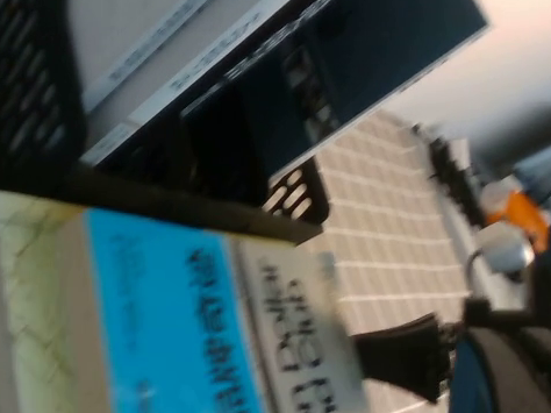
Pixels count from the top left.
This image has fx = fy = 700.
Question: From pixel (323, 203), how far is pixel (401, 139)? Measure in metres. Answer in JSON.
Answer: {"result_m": 0.671}

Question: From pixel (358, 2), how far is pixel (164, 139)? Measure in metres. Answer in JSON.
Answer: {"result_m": 0.169}

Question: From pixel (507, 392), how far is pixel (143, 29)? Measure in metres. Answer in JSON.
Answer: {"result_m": 0.332}

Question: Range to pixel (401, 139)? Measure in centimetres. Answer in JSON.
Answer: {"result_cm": 118.1}

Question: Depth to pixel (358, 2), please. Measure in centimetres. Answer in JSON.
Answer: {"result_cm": 49.3}

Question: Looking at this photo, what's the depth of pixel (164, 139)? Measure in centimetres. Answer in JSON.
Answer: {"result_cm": 44.5}

